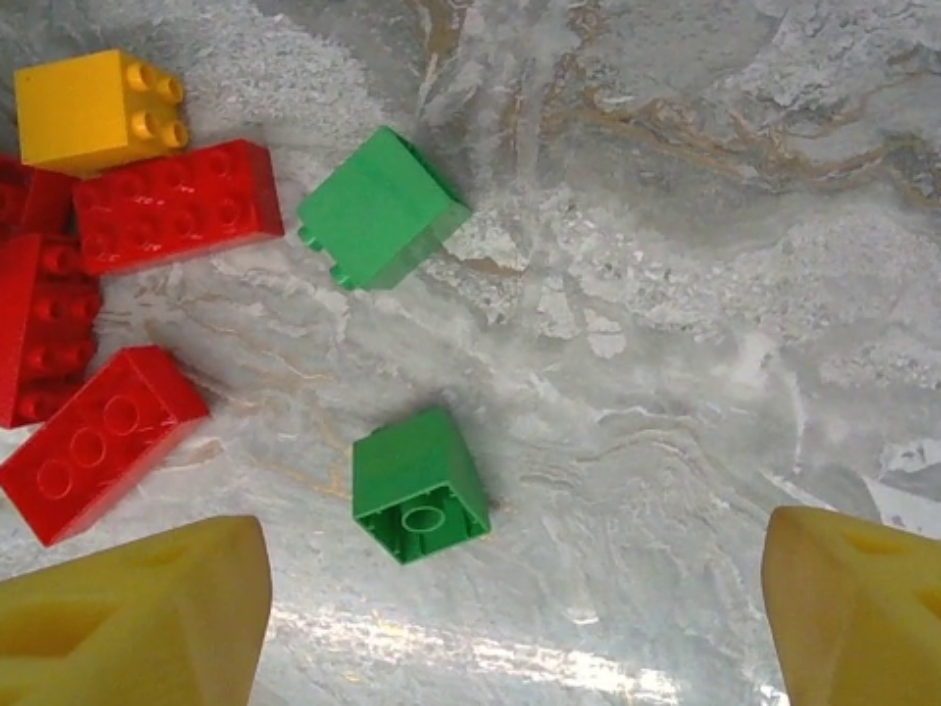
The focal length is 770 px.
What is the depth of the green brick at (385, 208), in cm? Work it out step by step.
True size ≈ 3.9 cm
Edge pixels: (332, 257), (430, 169)
Size in the image = sqrt((430 - 332)^2 + (257 - 169)^2) = 132 px
Depth = focal length * true size / size in the image = 770 * 3.9 / 132 = 22.8 cm
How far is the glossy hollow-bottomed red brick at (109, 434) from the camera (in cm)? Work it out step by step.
True size ≈ 6.6 cm
Edge pixels: (24, 514), (177, 371)
Size in the image = sqrt((177 - 24)^2 + (514 - 371)^2) = 209 px
Depth = focal length * true size / size in the image = 770 * 6.6 / 209 = 24.3 cm
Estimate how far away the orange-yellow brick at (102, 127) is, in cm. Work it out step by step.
True size ≈ 3.5 cm
Edge pixels: (88, 56), (111, 166)
Size in the image = sqrt((111 - 88)^2 + (166 - 56)^2) = 112 px
Depth = focal length * true size / size in the image = 770 * 3.5 / 112 = 24.1 cm
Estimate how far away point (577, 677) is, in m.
0.241
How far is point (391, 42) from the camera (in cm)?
26.1
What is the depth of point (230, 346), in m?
0.265
